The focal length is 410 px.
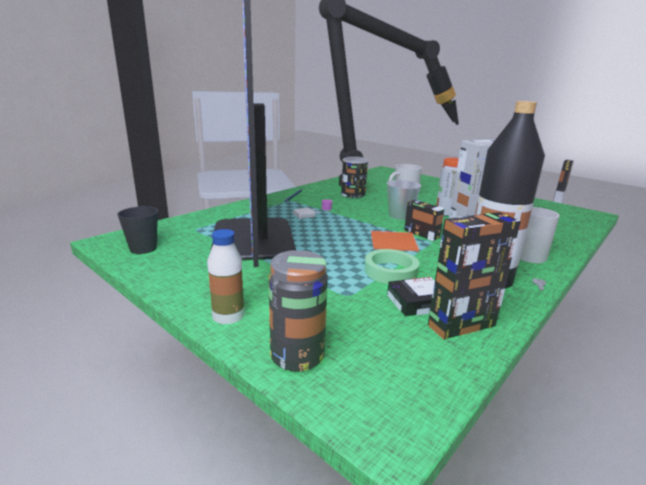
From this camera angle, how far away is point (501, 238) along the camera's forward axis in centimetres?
54.4

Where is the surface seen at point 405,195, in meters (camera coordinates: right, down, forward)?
(0.204, -0.116, 1.004)

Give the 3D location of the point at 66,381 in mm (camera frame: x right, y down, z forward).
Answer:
(-839, 456, 1333)

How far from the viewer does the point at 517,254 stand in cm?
70.0

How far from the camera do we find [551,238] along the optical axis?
31.93 inches

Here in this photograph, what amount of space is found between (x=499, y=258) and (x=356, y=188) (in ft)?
2.176

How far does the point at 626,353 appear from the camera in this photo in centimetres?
157.3

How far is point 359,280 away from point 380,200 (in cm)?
50.9

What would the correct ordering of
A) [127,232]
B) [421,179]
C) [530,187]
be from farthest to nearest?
[421,179], [127,232], [530,187]

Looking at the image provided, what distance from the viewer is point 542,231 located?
2.627ft

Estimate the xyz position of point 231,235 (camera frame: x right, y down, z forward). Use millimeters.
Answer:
(-126, -9, 558)

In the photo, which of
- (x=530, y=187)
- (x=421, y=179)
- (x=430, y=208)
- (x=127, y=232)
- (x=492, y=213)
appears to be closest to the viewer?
(x=492, y=213)

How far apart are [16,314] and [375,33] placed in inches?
68.83

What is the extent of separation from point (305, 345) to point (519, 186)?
426 millimetres

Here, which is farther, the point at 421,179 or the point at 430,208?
the point at 421,179

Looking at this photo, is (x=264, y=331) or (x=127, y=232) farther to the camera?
(x=127, y=232)

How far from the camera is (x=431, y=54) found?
4.225 feet

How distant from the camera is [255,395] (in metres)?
0.486

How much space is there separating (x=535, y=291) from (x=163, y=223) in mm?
799

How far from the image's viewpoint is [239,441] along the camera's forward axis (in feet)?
3.753

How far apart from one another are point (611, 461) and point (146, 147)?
8.184ft

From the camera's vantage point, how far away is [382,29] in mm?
1175
